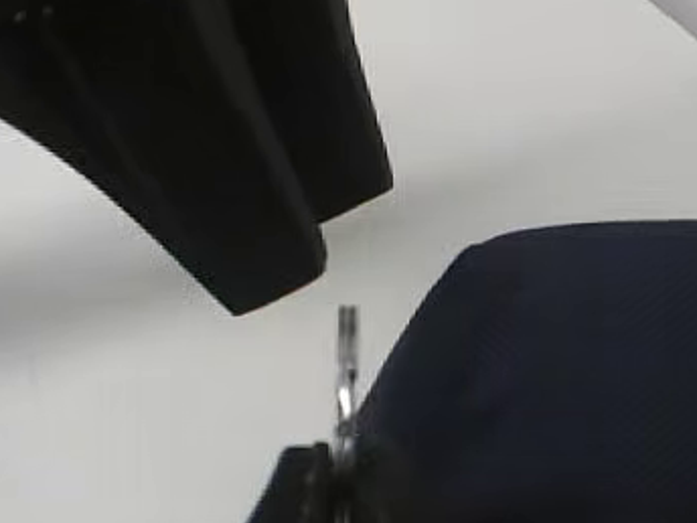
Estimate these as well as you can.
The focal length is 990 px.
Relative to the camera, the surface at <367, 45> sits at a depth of 67.7 centimeters.
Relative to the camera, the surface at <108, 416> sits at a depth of 47.0 centimeters.
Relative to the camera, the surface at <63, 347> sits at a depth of 50.7 centimeters.
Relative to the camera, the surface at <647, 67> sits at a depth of 61.8 centimeters.
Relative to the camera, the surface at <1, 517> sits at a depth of 43.6 centimeters.
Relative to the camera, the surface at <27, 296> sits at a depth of 53.8 centimeters.
